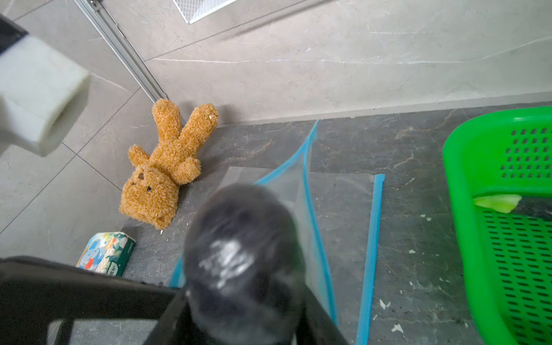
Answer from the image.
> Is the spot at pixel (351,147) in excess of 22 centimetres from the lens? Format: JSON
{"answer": true}
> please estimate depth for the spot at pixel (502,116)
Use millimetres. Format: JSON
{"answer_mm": 291}
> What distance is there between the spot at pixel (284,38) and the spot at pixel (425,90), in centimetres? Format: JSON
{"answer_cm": 28.6}
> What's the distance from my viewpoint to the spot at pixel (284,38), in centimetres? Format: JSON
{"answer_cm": 45.6}
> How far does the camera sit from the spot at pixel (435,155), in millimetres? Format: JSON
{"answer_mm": 397}
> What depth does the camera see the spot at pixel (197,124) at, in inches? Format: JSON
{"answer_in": 21.2}
